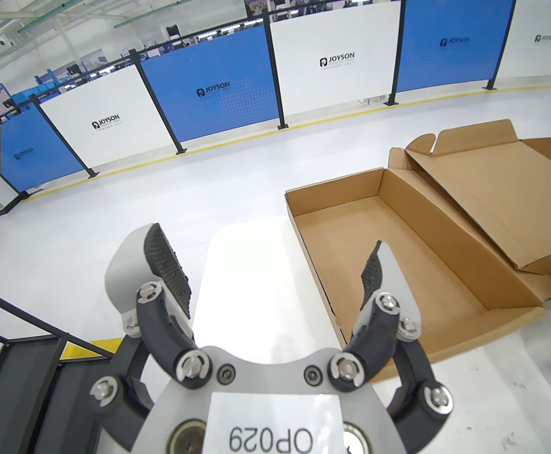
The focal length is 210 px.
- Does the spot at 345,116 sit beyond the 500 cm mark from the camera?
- no
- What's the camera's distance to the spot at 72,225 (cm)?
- about 189 cm
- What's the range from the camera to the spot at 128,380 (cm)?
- about 7 cm
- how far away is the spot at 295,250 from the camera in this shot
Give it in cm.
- about 38 cm
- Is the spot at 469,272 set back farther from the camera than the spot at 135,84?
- no
